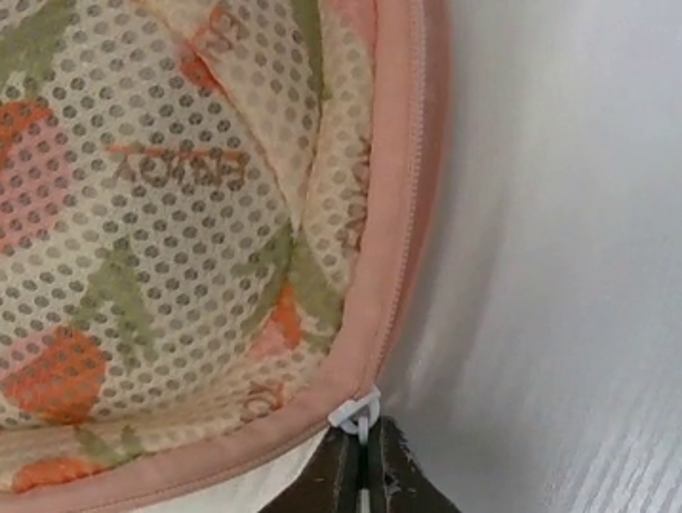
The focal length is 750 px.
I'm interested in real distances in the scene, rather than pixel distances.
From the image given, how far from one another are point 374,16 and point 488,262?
0.173 feet

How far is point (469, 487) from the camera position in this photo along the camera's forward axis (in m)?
0.147

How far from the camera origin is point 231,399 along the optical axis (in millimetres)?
138

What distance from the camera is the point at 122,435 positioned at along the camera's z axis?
138 millimetres

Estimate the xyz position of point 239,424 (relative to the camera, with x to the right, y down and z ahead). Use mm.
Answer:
(-19, 31, 135)

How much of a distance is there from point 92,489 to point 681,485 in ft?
0.377

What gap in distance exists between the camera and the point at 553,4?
152 mm

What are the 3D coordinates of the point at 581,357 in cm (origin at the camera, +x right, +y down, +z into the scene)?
(4.9, 2.0, 14.5)

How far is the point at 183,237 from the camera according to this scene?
0.137 meters

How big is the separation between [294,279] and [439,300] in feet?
0.106

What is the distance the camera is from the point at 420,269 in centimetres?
14.9

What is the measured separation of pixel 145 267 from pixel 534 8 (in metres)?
0.094

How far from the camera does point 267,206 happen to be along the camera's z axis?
0.452ft

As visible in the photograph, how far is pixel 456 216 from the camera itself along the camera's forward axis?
152 millimetres

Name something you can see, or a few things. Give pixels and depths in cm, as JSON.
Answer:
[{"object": "laundry bag", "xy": [101, 159], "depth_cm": 13.7}]
